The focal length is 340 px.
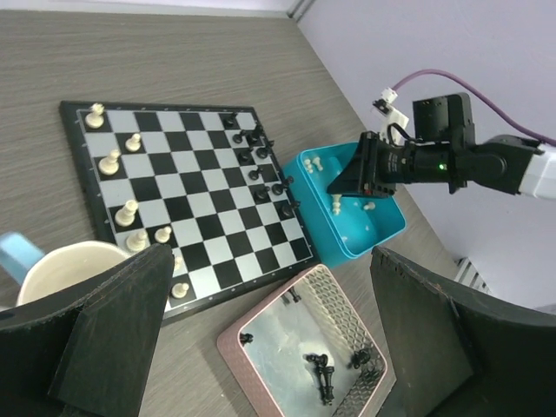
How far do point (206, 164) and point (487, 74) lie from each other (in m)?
0.57

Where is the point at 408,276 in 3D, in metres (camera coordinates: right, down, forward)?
(0.041, 0.021, 0.108)

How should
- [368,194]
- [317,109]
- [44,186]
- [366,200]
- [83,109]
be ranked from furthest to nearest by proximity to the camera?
[317,109] > [366,200] > [368,194] > [83,109] > [44,186]

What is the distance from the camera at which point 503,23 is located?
1.991ft

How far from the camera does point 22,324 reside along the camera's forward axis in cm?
6.4

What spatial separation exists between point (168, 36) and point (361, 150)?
0.36 metres

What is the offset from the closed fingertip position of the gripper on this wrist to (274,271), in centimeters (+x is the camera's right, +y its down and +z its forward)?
(-0.3, 6.4, 31.0)

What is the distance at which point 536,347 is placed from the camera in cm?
5.6

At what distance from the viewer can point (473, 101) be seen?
67.8 cm

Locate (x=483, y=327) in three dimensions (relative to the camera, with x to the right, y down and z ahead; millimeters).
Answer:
(42, 24, 70)

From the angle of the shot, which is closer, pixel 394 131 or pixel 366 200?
pixel 394 131

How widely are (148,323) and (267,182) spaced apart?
0.41 m

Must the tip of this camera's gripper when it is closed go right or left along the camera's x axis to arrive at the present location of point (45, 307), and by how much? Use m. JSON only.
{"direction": "left", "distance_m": 0.051}

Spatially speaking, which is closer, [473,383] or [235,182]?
[473,383]

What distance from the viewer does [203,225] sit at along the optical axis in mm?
427

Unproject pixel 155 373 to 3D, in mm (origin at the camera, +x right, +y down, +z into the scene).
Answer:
(-125, 166, 345)

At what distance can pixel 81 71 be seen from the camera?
1.433ft

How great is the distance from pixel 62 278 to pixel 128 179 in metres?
0.15

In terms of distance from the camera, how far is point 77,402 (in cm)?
7.8

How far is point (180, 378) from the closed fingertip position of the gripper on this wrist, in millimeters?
279

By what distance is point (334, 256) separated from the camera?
1.691ft

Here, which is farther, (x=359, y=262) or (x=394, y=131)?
(x=359, y=262)

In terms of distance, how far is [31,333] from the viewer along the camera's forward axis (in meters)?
0.06

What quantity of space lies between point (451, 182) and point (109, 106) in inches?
17.99

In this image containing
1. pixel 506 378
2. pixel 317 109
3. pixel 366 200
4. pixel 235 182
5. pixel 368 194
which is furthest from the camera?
pixel 317 109

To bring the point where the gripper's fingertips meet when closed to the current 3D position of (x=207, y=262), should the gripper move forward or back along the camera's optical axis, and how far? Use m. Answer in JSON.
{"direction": "forward", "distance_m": 0.260}

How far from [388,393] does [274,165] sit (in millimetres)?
388
